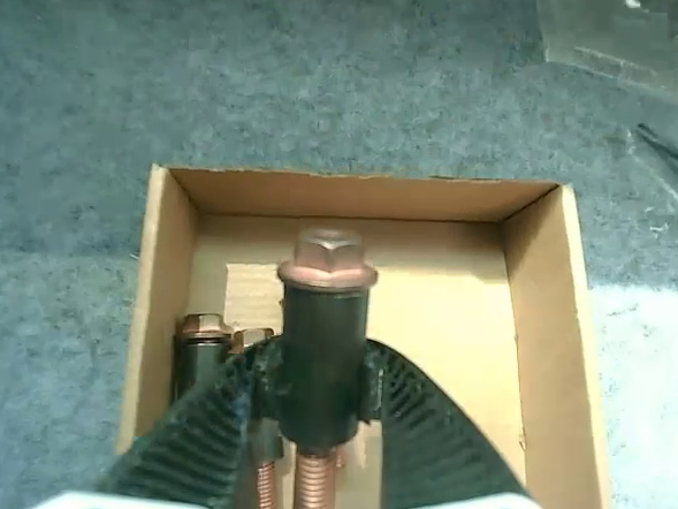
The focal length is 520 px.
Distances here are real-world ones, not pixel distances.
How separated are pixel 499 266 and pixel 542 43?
0.424 ft

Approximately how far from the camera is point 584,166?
25.7 cm

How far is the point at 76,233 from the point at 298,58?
13.0 centimetres

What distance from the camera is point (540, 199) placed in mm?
207

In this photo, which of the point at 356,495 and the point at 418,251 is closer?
the point at 356,495

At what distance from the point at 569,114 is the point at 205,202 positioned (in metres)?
0.187

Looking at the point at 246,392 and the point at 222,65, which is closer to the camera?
the point at 246,392

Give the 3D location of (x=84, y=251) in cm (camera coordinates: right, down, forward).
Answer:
(-10.5, -0.1, 21.7)

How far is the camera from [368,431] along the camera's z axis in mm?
212

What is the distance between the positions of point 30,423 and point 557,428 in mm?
198

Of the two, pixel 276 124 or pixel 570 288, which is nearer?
pixel 570 288

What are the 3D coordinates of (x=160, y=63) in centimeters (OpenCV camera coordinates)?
(-8.3, -8.9, 24.4)

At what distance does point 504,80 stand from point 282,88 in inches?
4.48

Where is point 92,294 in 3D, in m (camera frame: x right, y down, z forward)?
(-0.100, 0.016, 0.213)

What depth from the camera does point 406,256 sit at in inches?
9.12

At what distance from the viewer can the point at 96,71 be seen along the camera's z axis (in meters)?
0.239

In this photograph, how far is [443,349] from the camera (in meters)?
0.223

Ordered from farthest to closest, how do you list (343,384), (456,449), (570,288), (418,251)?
(418,251) > (570,288) > (343,384) > (456,449)

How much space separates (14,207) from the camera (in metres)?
0.219

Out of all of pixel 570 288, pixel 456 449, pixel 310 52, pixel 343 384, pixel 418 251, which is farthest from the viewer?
pixel 310 52

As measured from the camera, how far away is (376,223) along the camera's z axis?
234 millimetres

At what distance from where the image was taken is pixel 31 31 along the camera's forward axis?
0.241 metres

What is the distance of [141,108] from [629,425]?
25.8cm
